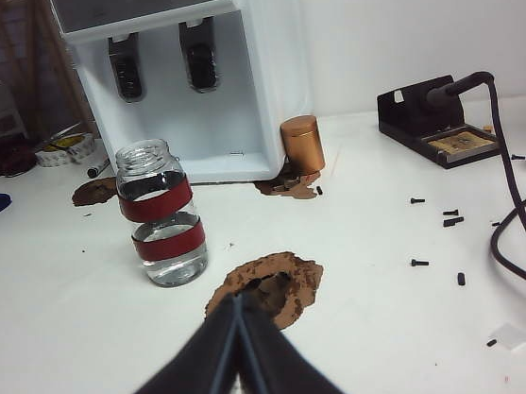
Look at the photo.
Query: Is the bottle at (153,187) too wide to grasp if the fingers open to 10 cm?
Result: no
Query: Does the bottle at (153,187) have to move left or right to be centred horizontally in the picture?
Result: right
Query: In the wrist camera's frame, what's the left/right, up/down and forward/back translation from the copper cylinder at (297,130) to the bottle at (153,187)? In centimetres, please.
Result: left: 14.9 cm, down: 7.1 cm, back: 17.0 cm
